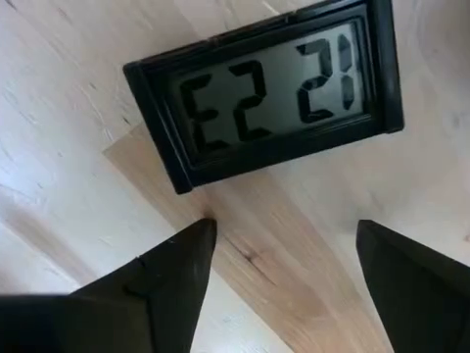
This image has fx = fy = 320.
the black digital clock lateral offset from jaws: left by 0.6 cm
